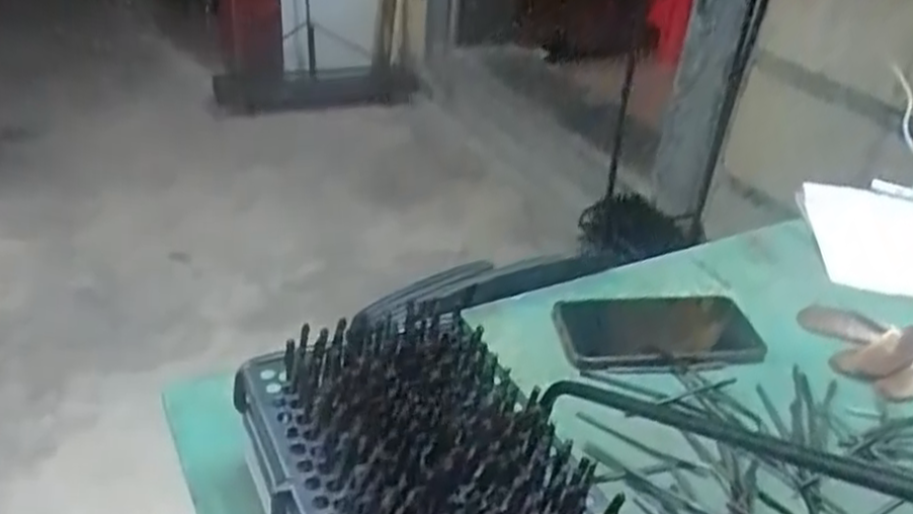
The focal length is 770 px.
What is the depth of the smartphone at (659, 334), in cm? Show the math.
Opposite edges: (559, 338), (756, 331)
True size parallel to the image plane ≈ 16.2 cm
Apparent size = √((756 - 559)² + (338 - 331)²) = 197 px
Depth = focal length × true size / apparent size = 770 × 16.2 / 197 = 63.3 cm
